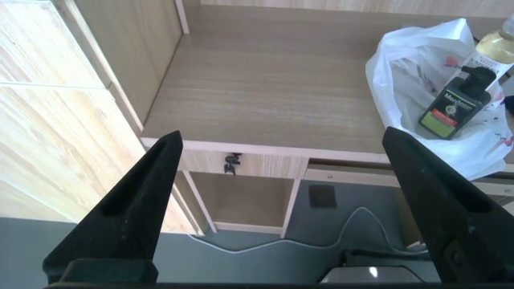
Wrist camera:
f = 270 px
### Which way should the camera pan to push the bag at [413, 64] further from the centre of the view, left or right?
left

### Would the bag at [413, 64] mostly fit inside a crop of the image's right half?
yes

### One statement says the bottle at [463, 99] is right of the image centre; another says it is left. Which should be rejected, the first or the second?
the second

